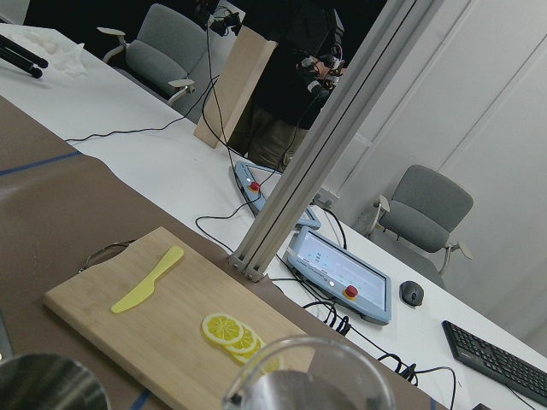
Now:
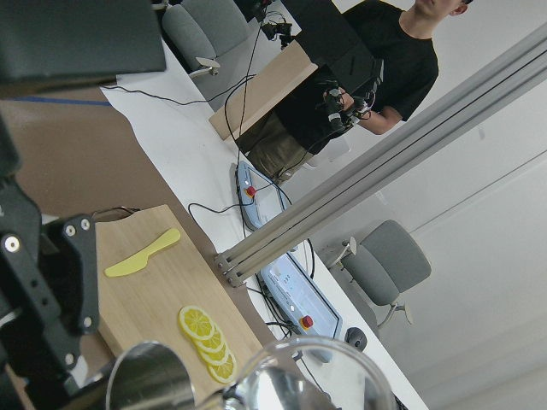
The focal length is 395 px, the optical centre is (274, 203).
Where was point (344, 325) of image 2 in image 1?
[394, 283]
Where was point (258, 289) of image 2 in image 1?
[291, 277]
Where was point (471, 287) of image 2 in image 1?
[520, 201]
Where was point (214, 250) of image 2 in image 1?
[225, 254]
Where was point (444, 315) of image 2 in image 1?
[504, 239]
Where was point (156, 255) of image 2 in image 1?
[163, 277]
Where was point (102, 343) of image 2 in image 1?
[129, 378]
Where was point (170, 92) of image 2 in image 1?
[147, 122]
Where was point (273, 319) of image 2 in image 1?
[315, 299]
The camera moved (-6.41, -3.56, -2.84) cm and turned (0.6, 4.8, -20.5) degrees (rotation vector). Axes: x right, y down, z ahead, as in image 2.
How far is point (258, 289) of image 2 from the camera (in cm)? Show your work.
Same point in image 1: (291, 277)
Lens distortion: small
Corrected for the turn = (291, 277) rotated by (-0.6, -4.8, 20.5) degrees = (231, 277)
Parallax in x = 231 - 258 = -27 px
Pixels from centre = 231 - 274 = -43 px
Depth = (focal length * move right - pixels from centre * move ahead) / parallax = (395 * (-6.41) - (-43) * (-2.84)) / (-27) = (-2531.95 - 122.12) / (-27) = -2654.07 / (-27) = 98.3 cm
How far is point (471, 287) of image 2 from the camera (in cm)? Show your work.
Same point in image 1: (520, 201)
Lens distortion: small
Corrected for the turn = (520, 201) rotated by (-0.6, -4.8, 20.5) degrees = (462, 282)
Parallax in x = 462 - 471 = -9 px, too small to triangulate
Estimated depth ≈ 246.3 cm
